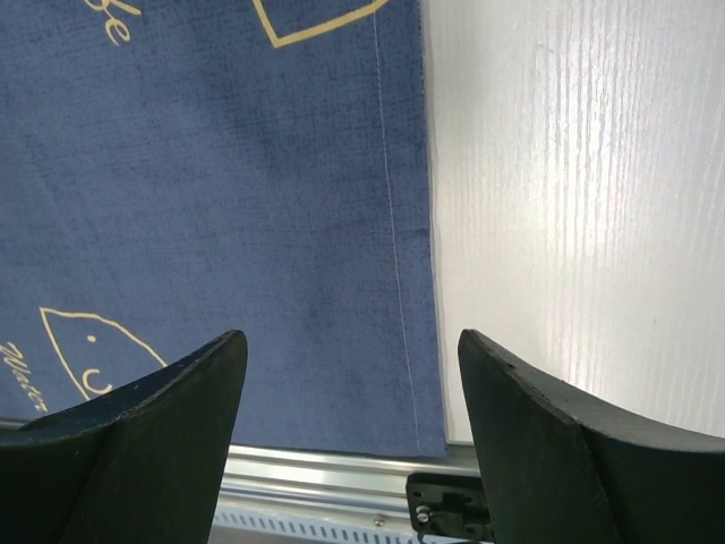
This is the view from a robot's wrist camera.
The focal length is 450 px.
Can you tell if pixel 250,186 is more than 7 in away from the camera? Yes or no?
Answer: yes
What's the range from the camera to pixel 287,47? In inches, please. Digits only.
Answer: 8.6
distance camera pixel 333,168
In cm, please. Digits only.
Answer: 24.2
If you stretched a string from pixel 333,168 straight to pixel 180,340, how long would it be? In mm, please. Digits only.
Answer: 191
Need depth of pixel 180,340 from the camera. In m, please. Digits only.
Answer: 0.340
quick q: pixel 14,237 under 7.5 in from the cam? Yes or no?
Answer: no
